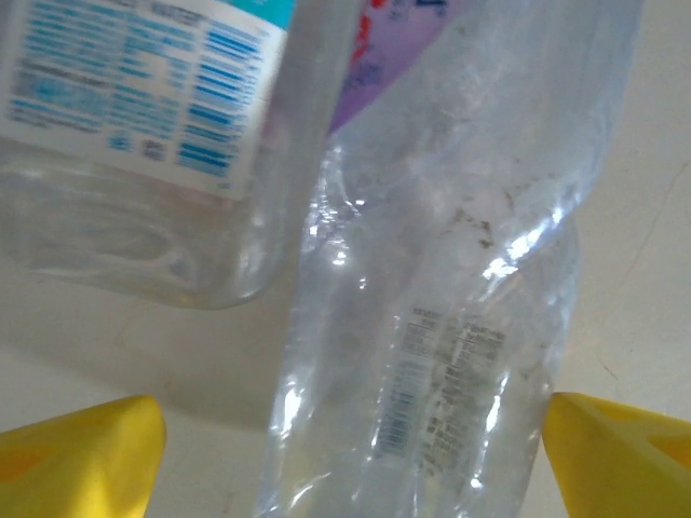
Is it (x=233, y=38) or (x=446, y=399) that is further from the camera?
(x=446, y=399)

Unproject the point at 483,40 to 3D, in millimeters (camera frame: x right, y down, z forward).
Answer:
(37, -59, 114)

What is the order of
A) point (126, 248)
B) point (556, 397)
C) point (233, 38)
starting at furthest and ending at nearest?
point (126, 248) → point (556, 397) → point (233, 38)

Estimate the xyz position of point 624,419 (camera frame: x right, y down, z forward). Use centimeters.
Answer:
(5.0, 2.9, 7.6)

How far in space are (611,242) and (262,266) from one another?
99 millimetres

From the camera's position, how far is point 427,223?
11.1 cm

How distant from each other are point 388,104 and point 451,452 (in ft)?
0.30

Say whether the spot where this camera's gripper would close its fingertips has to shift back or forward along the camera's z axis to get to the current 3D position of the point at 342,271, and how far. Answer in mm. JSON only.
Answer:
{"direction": "forward", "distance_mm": 19}

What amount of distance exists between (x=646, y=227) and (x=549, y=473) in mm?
76

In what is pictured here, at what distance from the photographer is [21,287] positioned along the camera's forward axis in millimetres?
113

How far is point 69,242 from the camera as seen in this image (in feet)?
0.36

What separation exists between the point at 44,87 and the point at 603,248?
13.3 centimetres

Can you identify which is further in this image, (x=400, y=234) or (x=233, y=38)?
(x=400, y=234)

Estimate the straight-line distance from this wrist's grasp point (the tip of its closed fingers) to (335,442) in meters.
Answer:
0.02

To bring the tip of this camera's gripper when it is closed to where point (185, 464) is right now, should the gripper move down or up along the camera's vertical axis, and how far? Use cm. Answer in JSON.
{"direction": "down", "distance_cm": 2.2}

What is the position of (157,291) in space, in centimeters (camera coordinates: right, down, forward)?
(-5.1, 0.9, 11.4)

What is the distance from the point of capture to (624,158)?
0.12 m

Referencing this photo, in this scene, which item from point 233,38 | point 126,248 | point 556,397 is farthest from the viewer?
point 126,248

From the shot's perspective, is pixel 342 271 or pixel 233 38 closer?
pixel 233 38

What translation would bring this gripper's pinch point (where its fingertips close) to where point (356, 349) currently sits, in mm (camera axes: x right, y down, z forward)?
(1, -11, 17)

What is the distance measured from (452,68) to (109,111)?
3.40 inches

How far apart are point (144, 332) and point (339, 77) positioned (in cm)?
8.6

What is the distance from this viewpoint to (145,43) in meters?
0.06

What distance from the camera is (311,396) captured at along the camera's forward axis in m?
0.11

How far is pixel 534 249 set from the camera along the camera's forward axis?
4.52 inches

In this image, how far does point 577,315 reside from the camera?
0.12 m

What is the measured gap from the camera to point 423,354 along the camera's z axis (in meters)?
0.10
